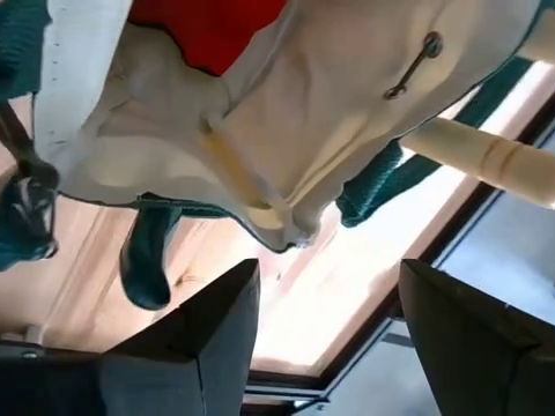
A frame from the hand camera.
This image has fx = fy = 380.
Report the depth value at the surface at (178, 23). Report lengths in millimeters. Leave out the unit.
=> 177
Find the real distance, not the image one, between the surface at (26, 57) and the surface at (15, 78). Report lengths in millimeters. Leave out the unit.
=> 5
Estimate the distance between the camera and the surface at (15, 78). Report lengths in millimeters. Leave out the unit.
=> 86
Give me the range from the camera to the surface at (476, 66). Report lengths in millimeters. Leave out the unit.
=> 125
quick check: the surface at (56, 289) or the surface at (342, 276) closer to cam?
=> surface at (56, 289)
